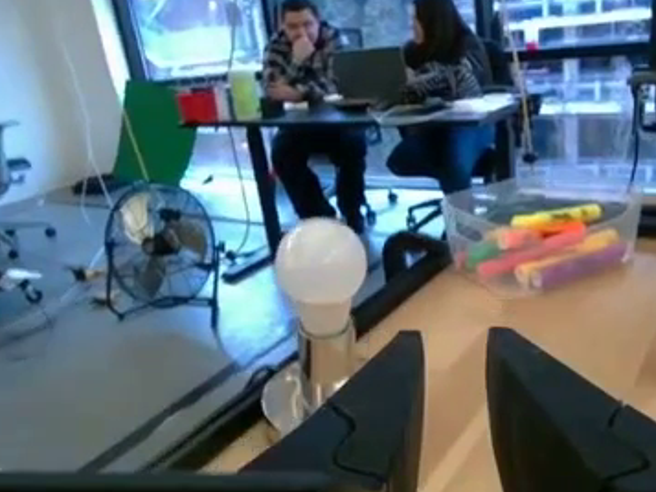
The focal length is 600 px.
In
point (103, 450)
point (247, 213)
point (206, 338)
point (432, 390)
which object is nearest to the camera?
point (432, 390)

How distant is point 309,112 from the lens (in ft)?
8.601

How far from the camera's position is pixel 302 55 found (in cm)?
289.3

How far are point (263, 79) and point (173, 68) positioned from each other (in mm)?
1836

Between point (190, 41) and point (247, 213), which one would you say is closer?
point (247, 213)

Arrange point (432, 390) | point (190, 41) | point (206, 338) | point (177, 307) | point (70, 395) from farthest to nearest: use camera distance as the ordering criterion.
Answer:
point (190, 41) > point (177, 307) > point (206, 338) > point (70, 395) > point (432, 390)

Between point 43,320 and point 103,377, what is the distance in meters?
0.782

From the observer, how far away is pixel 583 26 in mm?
2941

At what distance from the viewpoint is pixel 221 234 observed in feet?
11.818

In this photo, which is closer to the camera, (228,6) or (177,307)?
(177,307)

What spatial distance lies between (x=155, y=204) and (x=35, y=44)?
227.4 centimetres

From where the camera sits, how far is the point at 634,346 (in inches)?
18.53

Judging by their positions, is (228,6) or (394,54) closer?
(394,54)

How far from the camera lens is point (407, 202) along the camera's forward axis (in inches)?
132.62

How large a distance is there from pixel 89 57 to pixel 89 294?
2.346 metres

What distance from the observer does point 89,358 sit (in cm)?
245.2

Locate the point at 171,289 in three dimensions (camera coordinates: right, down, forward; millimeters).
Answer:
(-712, 201, 2869)

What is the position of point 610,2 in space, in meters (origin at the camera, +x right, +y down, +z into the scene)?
(1.415, -1.224, 2.828)

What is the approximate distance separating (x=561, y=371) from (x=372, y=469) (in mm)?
37

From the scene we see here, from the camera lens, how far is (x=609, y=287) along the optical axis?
0.580m

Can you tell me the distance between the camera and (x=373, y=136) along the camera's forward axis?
302.5cm

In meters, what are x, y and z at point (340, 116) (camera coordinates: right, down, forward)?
(0.059, -0.527, 2.443)

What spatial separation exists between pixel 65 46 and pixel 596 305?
187.28 inches
